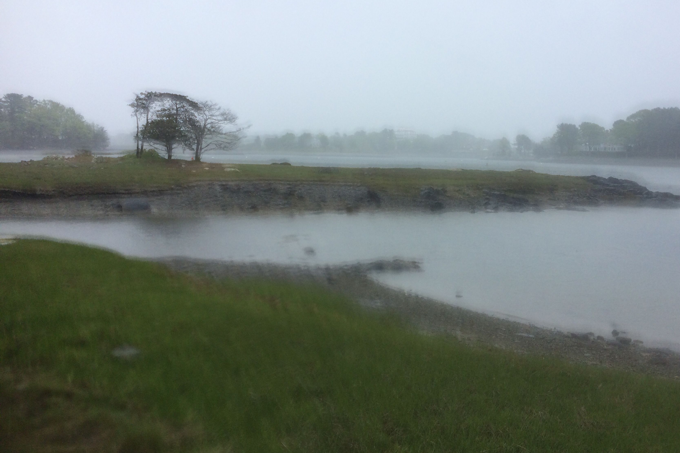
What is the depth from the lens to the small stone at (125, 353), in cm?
482.4
